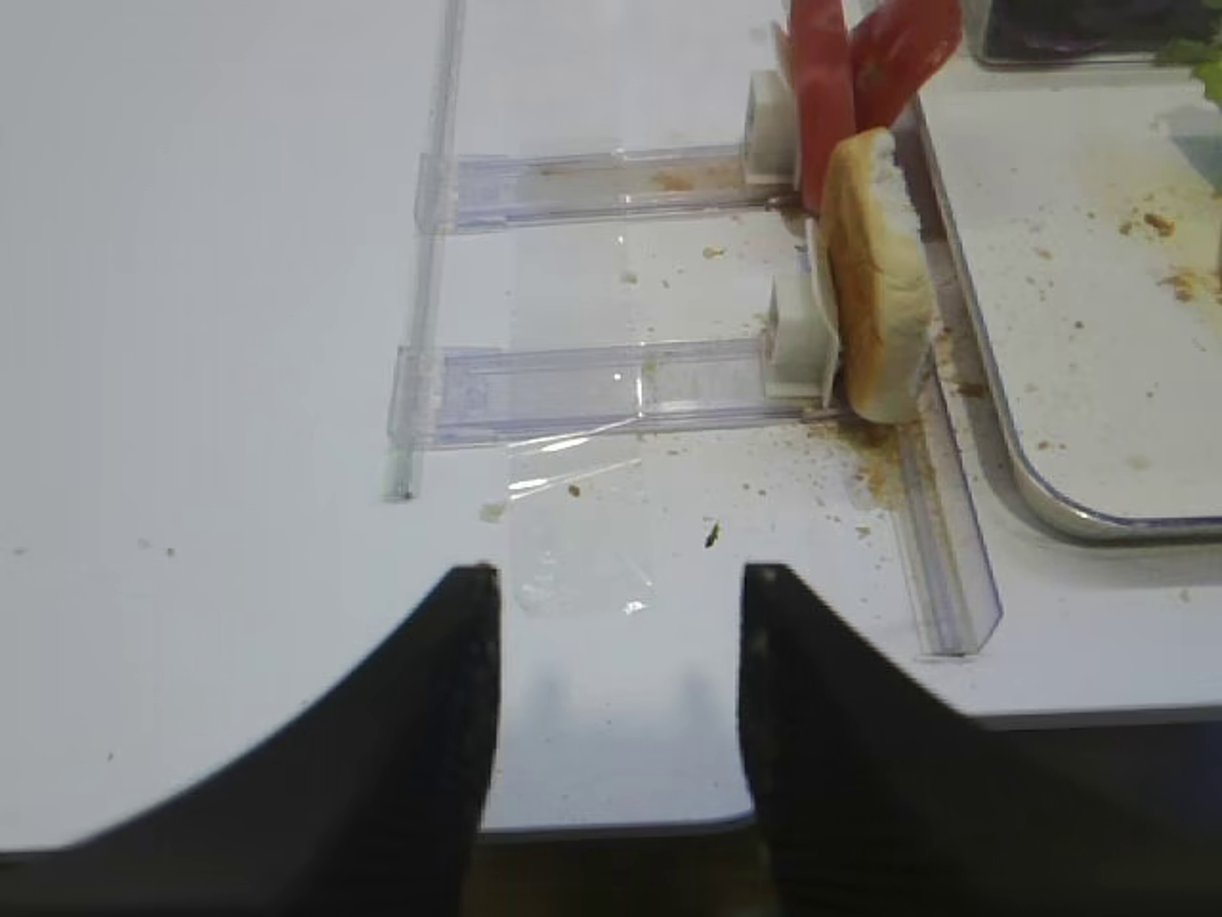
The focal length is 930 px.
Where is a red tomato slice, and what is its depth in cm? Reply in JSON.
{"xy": [821, 75], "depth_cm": 31.7}
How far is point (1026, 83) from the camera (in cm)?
40.1
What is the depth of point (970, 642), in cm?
27.5
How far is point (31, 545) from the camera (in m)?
0.311
